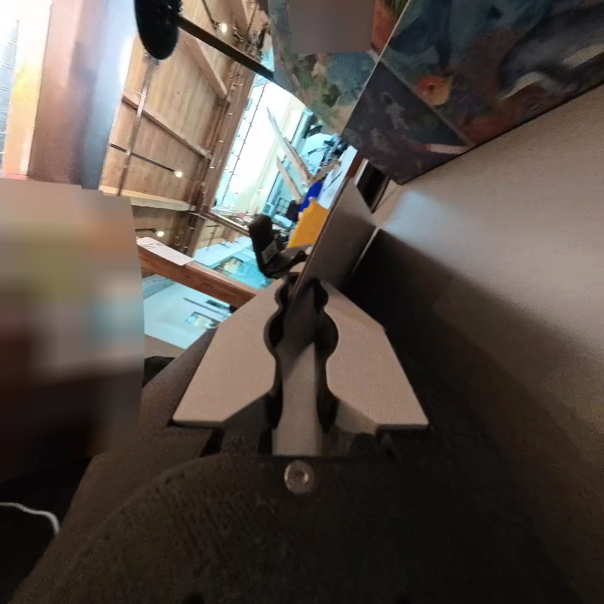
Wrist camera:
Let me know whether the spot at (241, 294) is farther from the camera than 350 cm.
No.
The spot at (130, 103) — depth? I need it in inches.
It's roughly 131.5 in from the lens.
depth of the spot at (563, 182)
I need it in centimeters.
It's about 13.3 cm away.
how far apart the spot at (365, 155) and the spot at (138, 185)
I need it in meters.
About 5.252 m, straight-line.
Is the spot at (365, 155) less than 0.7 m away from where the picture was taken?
Yes.
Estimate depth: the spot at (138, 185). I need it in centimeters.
Looks like 435.2 cm.
